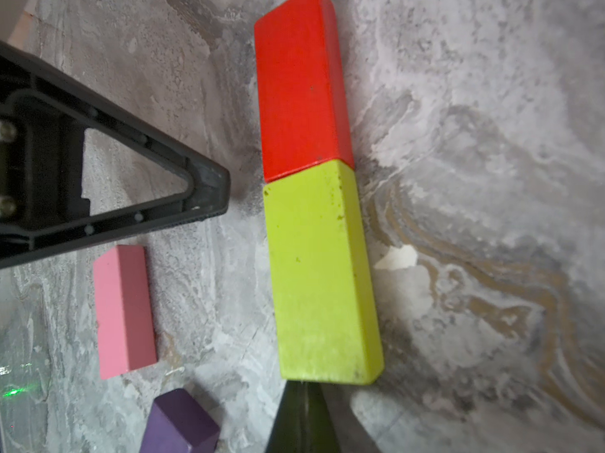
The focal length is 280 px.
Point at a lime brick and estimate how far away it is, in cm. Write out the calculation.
Location: (326, 323)
Opposite edges: (272, 281), (369, 269)
Apparent size = sqrt((369 - 272)**2 + (281 - 269)**2) = 98 px
Actual size ~ 3.1 cm
Distance from the camera = focal length * actual size / apparent size = 280 * 3.1 / 98 = 8.9 cm
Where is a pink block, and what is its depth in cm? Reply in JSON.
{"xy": [125, 333], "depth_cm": 13.7}
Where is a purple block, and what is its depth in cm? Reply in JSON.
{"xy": [181, 435], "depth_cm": 11.0}
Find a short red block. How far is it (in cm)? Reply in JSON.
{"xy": [299, 61], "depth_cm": 9.5}
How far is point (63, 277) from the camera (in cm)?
21.3
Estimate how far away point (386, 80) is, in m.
0.10
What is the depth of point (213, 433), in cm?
11.6
